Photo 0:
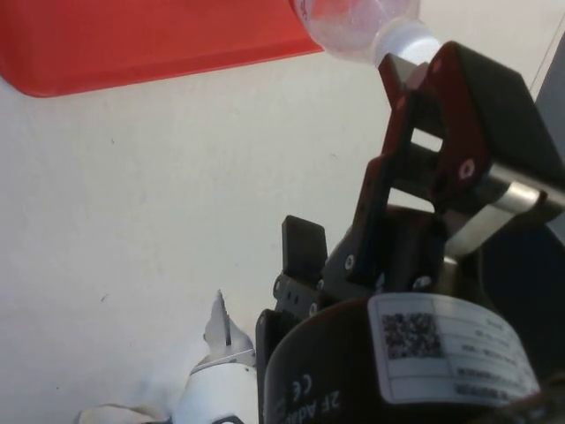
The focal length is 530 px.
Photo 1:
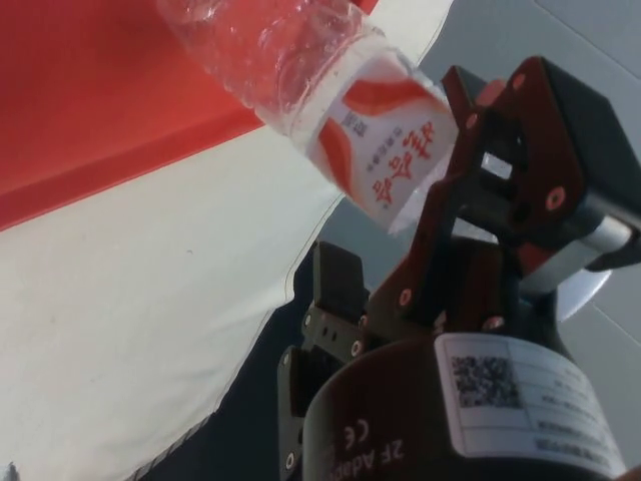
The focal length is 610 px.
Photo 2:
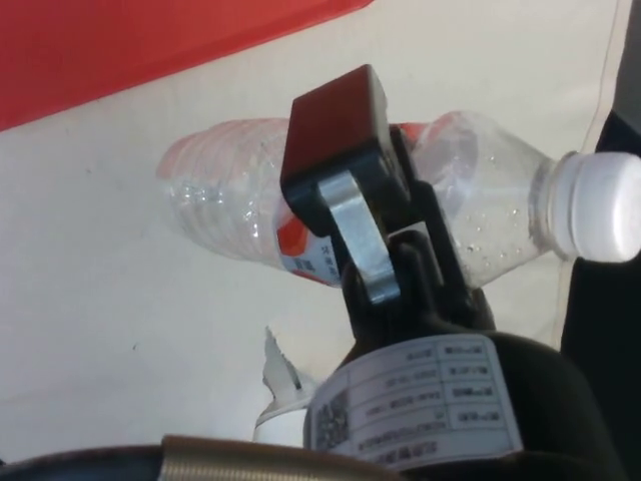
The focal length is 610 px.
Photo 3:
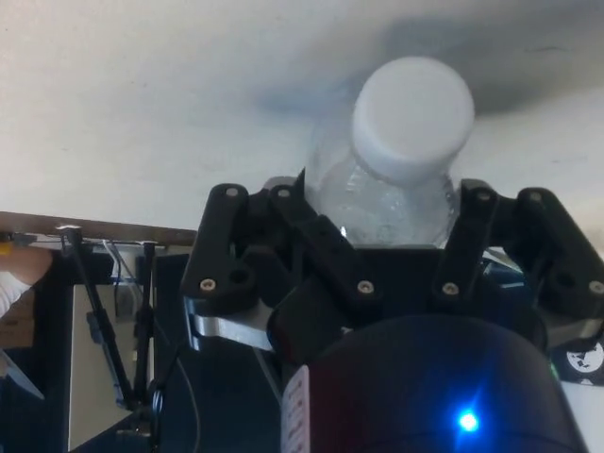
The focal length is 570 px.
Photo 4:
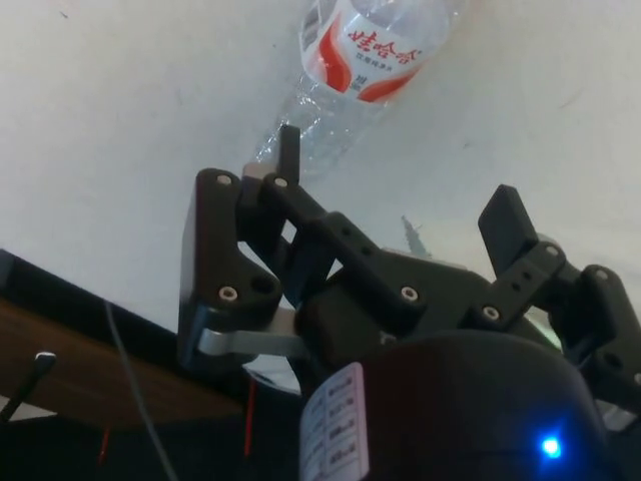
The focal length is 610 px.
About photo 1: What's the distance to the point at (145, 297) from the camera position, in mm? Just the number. 526
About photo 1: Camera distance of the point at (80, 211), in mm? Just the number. 362
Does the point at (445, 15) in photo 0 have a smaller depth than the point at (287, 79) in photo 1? No
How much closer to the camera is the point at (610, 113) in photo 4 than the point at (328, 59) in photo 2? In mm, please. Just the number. 112
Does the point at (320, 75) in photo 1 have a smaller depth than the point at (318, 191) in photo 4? Yes
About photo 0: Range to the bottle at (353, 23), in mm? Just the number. 302
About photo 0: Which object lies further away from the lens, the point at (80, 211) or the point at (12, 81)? point at (80, 211)
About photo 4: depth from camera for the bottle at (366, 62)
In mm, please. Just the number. 303
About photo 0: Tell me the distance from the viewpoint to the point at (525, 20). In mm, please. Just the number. 598
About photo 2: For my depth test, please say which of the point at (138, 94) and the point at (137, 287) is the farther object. point at (137, 287)
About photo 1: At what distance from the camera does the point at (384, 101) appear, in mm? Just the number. 231
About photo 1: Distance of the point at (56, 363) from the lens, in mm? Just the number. 487
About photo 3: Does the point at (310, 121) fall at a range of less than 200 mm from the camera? No
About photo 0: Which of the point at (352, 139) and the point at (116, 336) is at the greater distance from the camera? point at (116, 336)
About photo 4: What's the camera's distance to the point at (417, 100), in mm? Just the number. 412
